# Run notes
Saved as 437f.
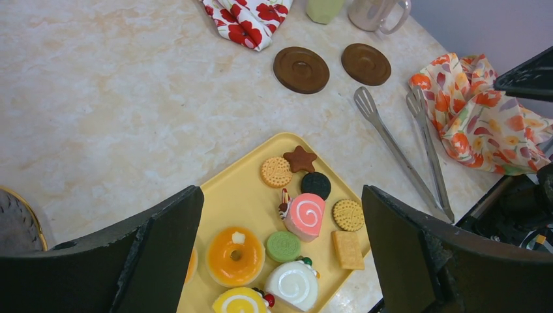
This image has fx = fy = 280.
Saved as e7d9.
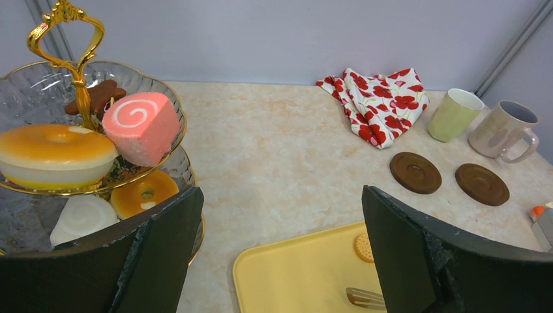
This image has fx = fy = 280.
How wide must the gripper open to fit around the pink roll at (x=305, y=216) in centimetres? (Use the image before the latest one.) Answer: roughly 5.1cm
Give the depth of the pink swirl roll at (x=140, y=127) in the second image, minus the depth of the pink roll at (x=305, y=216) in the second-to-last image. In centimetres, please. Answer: -15.7cm
